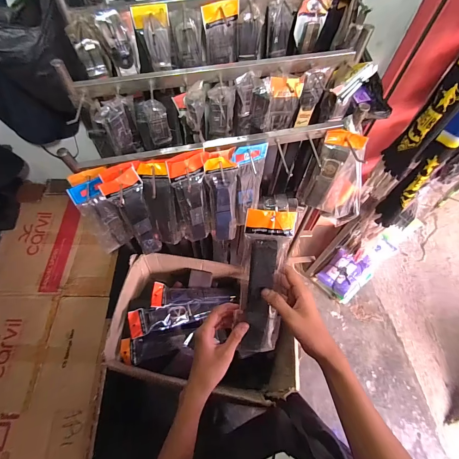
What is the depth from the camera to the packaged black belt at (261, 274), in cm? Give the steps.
Edge pixels: (276, 203), (252, 354)
Physical span across the line of sight ≈ 25.9 cm
Apparent span = √((276 - 252)² + (354 - 203)²) = 153 px
Focal length ≈ 270 px
Distance = focal length · physical span / apparent span = 270 · 25.9 / 153 = 45.7 cm
